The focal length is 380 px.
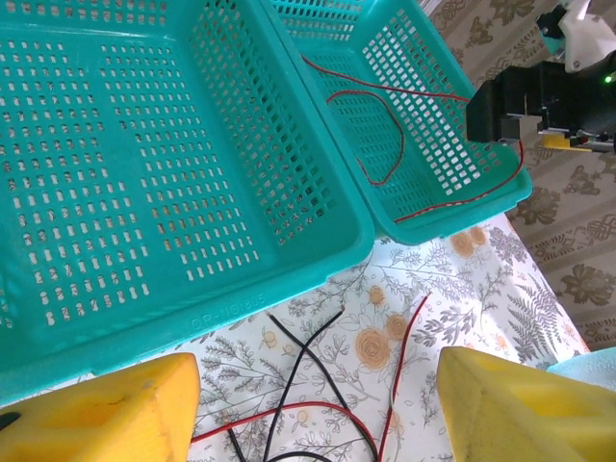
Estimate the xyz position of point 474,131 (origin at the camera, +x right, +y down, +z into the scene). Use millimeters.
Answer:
(159, -98, 364)

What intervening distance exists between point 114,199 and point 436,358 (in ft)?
1.15

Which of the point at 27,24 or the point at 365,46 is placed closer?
the point at 27,24

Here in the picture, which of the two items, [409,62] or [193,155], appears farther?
[409,62]

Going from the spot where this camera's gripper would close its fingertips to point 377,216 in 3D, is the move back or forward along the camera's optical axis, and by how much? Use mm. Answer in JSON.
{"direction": "forward", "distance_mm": 199}

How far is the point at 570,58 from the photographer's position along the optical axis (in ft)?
1.05

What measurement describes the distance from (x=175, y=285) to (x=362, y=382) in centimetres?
18.9

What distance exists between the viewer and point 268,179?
0.35m

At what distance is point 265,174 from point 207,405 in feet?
0.66

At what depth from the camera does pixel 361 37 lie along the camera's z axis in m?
0.54

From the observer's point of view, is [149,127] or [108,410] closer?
[108,410]

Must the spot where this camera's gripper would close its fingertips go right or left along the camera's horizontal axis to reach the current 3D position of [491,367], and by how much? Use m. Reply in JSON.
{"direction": "right", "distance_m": 0.036}

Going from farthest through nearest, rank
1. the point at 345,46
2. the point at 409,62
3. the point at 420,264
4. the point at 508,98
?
the point at 345,46
the point at 409,62
the point at 420,264
the point at 508,98

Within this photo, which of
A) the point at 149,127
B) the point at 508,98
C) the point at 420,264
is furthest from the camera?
the point at 420,264

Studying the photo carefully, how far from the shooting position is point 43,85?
318 mm

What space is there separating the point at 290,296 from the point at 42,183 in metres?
0.22

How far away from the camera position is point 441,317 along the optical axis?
42.6 centimetres

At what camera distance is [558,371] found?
0.45 metres

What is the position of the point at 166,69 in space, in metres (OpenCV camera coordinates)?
(-0.150, -0.167, 0.384)

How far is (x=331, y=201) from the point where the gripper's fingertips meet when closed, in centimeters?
21.5

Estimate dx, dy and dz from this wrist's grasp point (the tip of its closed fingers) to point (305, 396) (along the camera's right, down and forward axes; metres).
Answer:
(-0.007, 0.104, 0.221)

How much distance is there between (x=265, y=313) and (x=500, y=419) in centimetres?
27.8

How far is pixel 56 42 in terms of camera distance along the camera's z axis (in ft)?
1.11

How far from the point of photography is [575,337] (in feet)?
1.74

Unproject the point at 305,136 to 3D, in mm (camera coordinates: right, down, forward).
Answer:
(-5, -78, 308)

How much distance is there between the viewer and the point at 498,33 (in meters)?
0.57

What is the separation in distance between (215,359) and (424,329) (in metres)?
0.23
